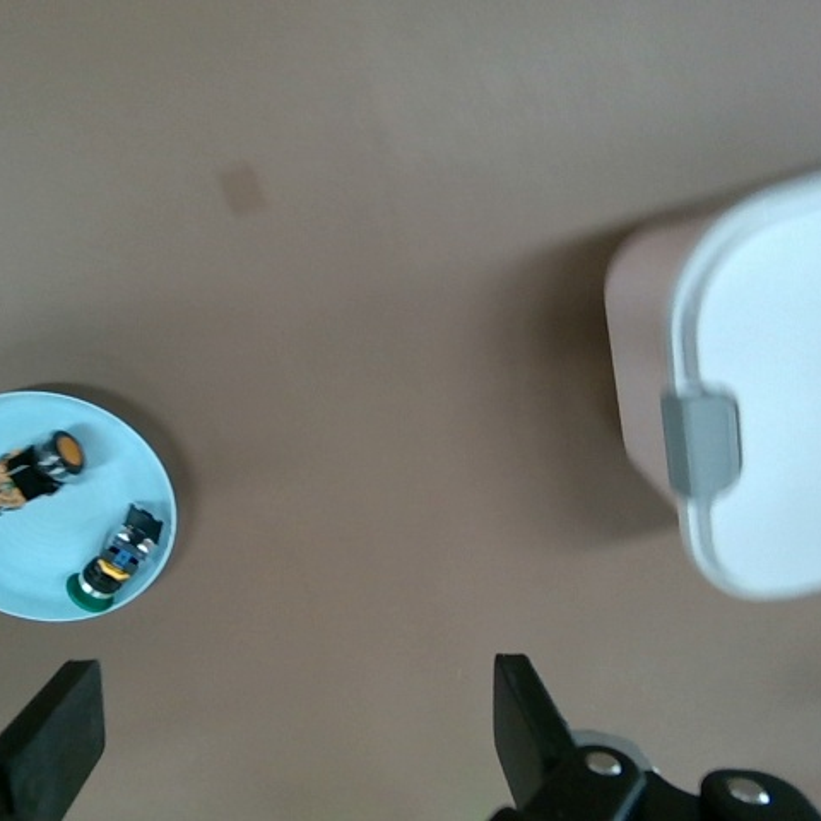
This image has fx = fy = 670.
Looking down the gripper's axis, the fingertips are behind the light blue plate at (14, 560) by 343 millimeters.
The left/right gap between the gripper fingers and the light blue plate at (14, 560) measures 247 millimeters to the left.
